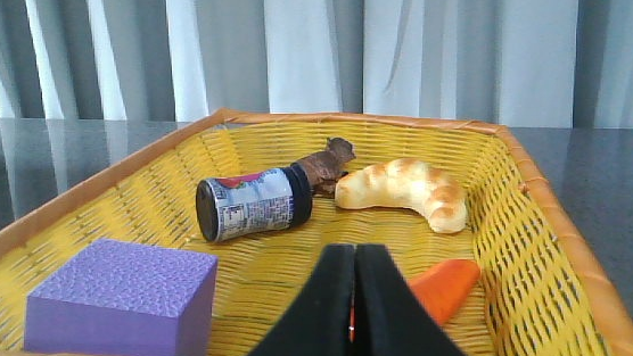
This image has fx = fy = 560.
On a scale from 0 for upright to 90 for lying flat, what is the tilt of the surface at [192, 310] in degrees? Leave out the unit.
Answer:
5
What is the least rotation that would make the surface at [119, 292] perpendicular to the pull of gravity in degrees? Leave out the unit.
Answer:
2
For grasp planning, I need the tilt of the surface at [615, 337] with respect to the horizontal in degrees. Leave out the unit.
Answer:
20
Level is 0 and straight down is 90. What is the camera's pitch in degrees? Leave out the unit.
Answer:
21
